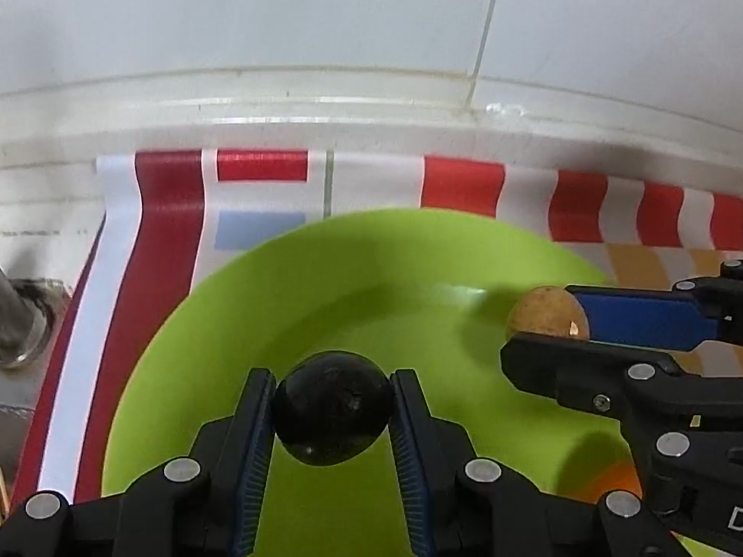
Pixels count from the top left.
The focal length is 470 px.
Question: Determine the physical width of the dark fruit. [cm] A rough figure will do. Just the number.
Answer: 3

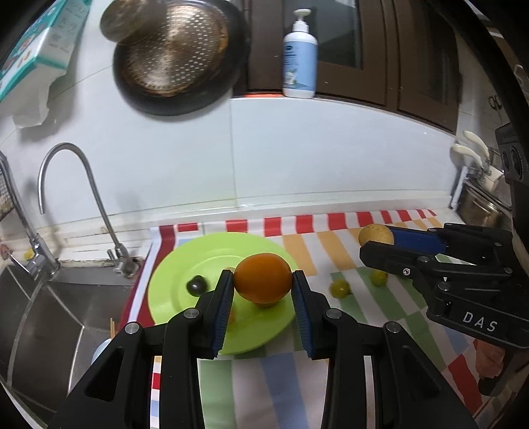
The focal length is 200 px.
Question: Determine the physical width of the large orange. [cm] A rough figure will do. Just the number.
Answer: 3

